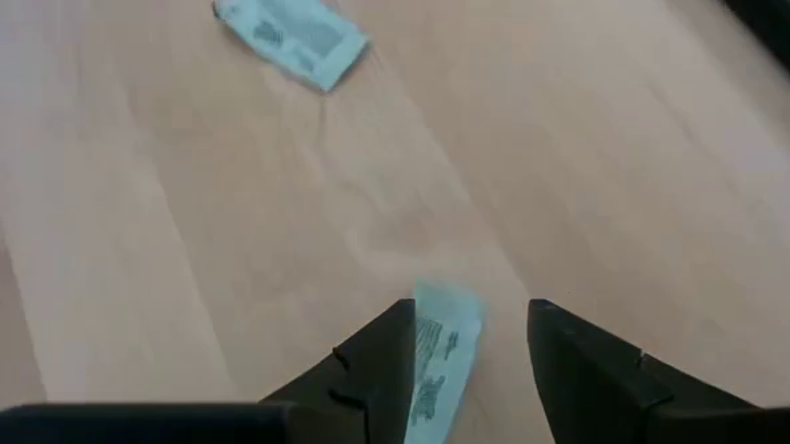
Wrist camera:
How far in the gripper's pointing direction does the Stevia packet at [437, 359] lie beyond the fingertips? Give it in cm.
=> 1.6
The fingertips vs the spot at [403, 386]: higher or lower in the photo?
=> higher
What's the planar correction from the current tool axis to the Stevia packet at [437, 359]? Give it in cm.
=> left: 0.8 / down: 2.6
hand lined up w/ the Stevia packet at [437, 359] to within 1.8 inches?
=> yes
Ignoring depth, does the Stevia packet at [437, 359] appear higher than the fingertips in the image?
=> no
